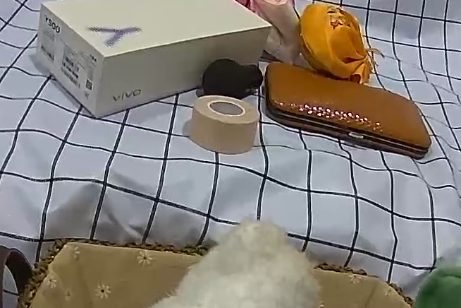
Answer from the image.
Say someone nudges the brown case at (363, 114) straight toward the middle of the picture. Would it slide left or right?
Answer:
Left.
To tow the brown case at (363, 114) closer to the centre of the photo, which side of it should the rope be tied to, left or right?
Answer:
Left.
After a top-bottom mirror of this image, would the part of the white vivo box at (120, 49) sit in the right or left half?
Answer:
Left.
